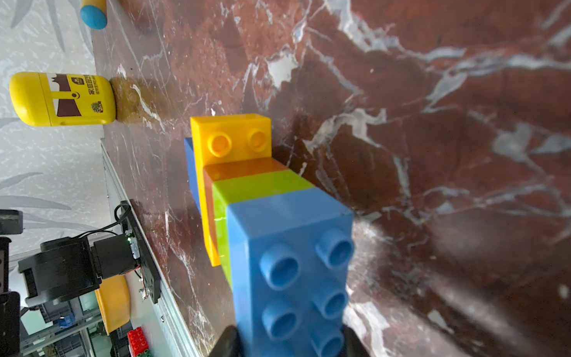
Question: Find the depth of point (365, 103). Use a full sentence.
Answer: The range from the camera to point (365, 103) is 99mm.

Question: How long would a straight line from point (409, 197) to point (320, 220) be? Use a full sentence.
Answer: The distance from point (409, 197) to point (320, 220) is 43mm.

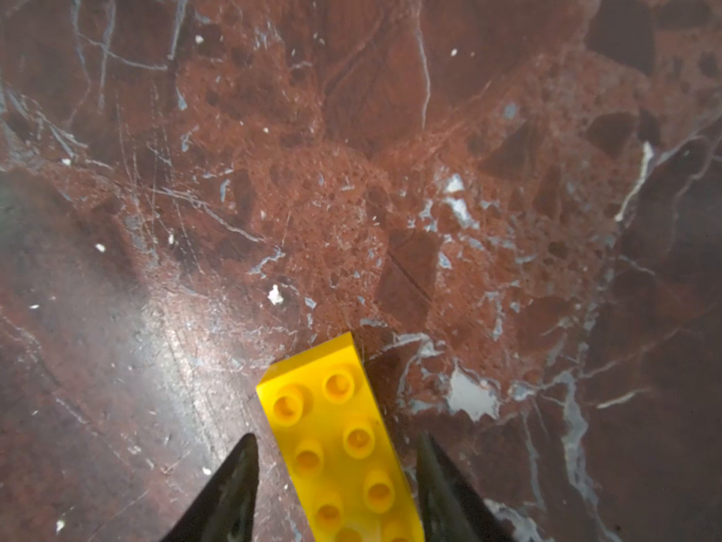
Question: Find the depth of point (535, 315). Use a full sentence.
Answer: The range from the camera to point (535, 315) is 115mm.

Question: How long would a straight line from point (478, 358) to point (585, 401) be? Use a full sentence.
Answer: The distance from point (478, 358) to point (585, 401) is 41mm.

